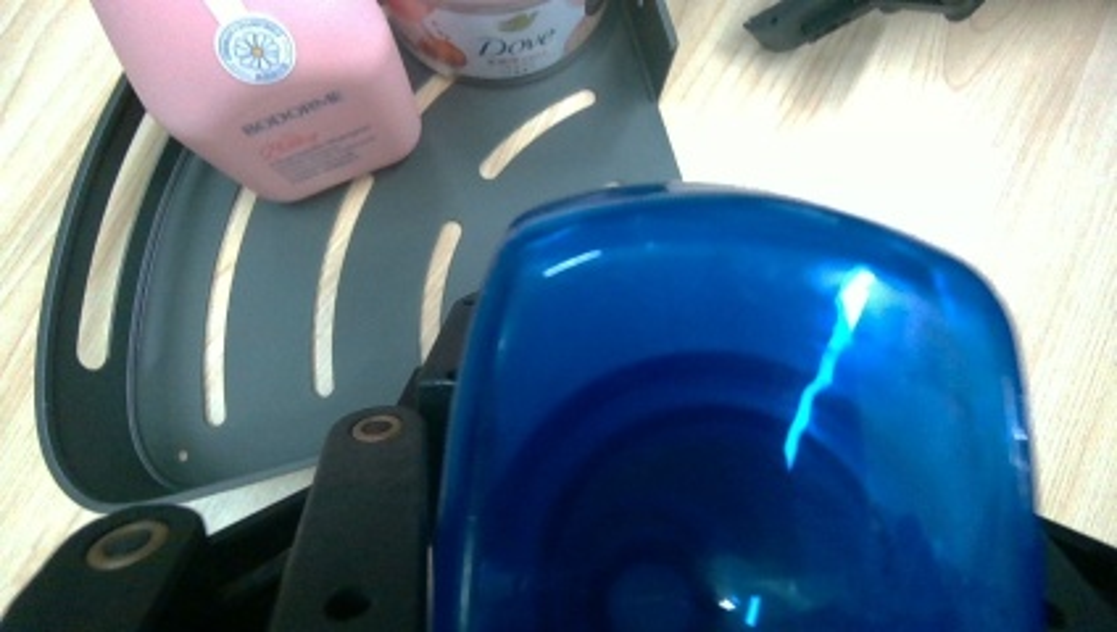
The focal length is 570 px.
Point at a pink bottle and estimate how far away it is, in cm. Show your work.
Pixel: (270, 77)
Opposite edges: (143, 100), (414, 100)
Span in the image = 414 − 143 = 271 px
True span ≈ 7.5 cm
Depth = focal length × true span ÷ span in the image = 570 × 7.5 ÷ 271 = 15.8 cm
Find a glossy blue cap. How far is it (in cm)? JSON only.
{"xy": [699, 333], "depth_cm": 6.8}
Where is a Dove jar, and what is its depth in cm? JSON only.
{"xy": [491, 40], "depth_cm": 19.6}
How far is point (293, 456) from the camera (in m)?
0.21
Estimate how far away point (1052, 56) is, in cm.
23.7
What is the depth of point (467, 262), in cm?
21.8
